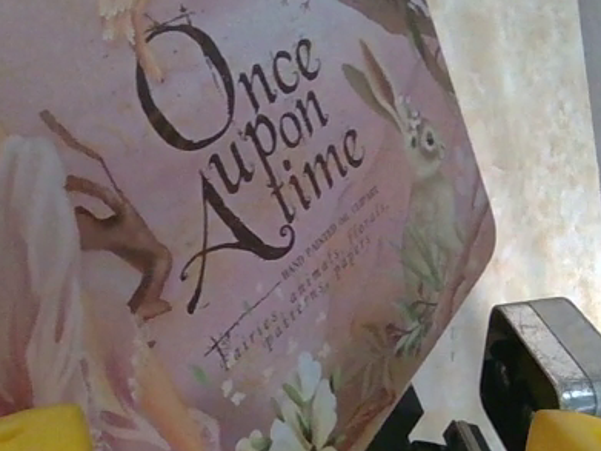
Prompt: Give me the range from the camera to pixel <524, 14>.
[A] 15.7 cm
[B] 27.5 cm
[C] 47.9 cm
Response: [C] 47.9 cm

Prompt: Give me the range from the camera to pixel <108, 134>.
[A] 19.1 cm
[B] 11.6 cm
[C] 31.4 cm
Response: [B] 11.6 cm

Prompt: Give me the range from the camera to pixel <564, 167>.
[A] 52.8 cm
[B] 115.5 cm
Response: [A] 52.8 cm

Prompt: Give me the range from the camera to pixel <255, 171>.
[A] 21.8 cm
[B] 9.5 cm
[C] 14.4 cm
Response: [C] 14.4 cm

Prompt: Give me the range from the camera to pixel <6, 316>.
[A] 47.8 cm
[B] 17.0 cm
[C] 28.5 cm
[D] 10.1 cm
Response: [D] 10.1 cm

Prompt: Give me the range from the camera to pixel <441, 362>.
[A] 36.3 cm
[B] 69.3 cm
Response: [A] 36.3 cm

